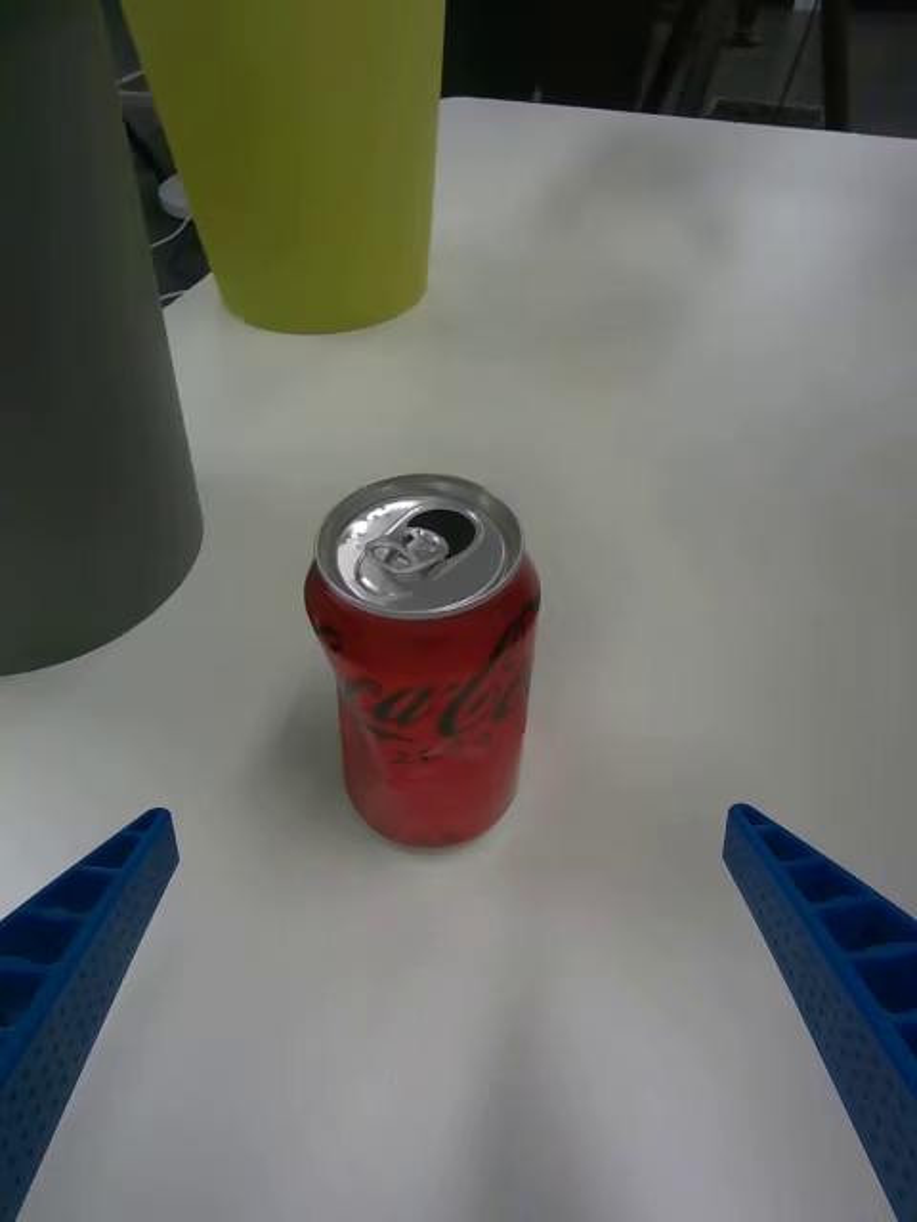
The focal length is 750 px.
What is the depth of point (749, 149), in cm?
80.3
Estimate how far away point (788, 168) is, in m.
0.760
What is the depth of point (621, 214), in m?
0.675
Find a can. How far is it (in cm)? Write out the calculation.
Position in the image: (426, 659)
Edges: (335, 681), (533, 637)
Size in the image = √((533 - 335)² + (681 - 637)²) = 203 px
Actual size ≈ 5.5 cm
Distance = focal length · actual size / size in the image = 750 · 5.5 / 203 = 20.3 cm
